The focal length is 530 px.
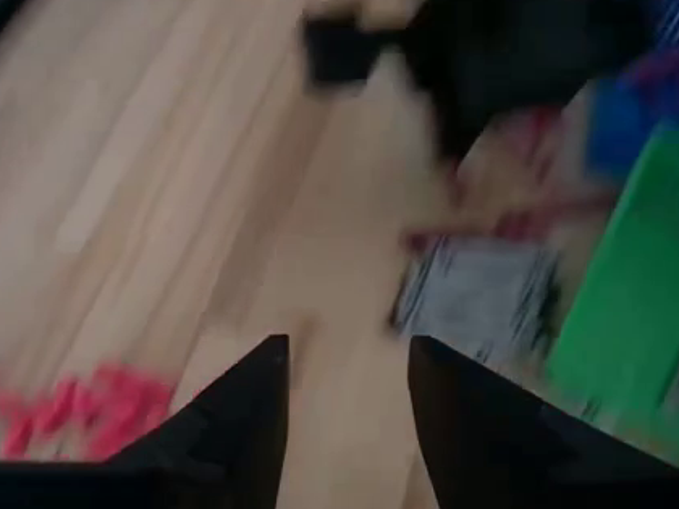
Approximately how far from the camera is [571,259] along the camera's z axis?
324 mm

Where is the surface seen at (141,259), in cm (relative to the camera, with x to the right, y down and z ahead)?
(-12.5, 0.3, 32.2)

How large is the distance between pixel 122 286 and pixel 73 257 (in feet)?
0.132

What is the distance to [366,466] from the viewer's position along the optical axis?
273 mm

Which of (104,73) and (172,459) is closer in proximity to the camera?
(172,459)

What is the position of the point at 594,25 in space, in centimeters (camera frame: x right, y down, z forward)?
(10.3, -9.3, 22.0)

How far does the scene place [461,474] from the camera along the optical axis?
8.0cm

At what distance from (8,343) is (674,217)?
0.403 metres

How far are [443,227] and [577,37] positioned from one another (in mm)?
137

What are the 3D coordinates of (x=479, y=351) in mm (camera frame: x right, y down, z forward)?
(77, 54, 294)

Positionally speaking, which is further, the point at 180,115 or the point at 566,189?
the point at 180,115

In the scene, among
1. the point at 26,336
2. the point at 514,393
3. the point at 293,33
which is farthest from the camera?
the point at 293,33

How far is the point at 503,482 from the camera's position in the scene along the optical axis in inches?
2.69

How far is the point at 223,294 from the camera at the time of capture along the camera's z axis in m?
0.312

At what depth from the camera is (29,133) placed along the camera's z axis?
36.3 centimetres

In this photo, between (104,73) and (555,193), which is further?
(104,73)

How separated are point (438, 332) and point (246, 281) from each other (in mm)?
117

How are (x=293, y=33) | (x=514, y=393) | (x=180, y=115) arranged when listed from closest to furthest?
1. (x=514, y=393)
2. (x=180, y=115)
3. (x=293, y=33)

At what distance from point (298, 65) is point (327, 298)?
0.602ft

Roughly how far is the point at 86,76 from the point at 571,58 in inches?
13.15

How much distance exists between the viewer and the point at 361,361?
296mm

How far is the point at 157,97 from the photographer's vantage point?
0.376 metres

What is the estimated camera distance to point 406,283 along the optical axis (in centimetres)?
31.2
